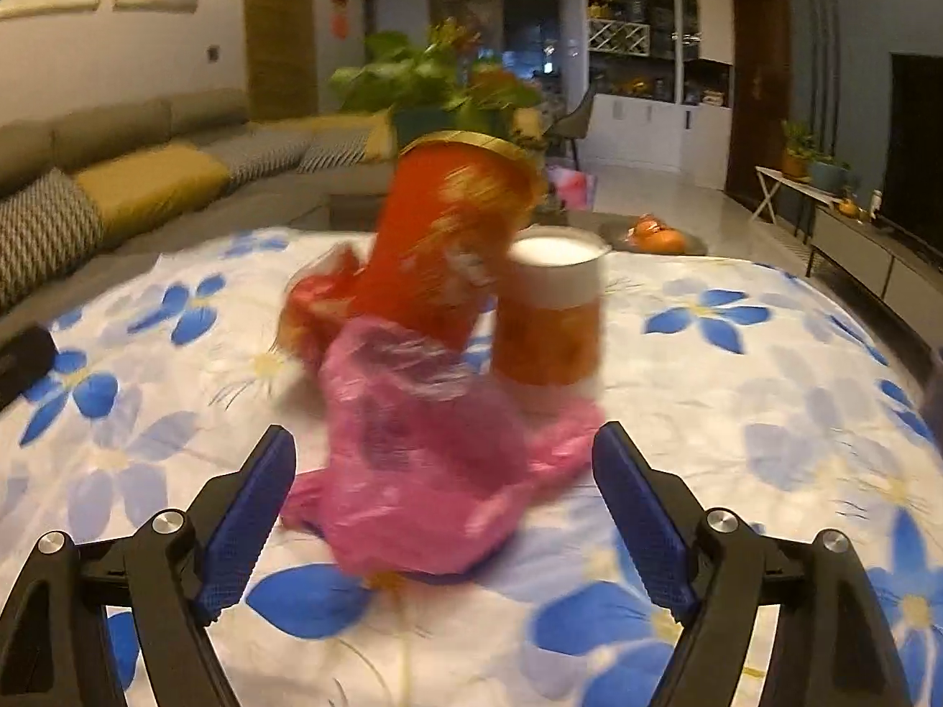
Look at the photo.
Question: Would the robot find the paper cup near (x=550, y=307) narrow enough for its fingers, which open to 120 millimetres? Reply YES or NO.
Answer: YES.

Question: What displacement of the paper cup near (x=550, y=307), in camera-frame left/right, up/down and forward/back, would make it coincide with the pink plastic bag near (x=434, y=472)? In millimetres, please.
Answer: left 51, then down 57, then back 53

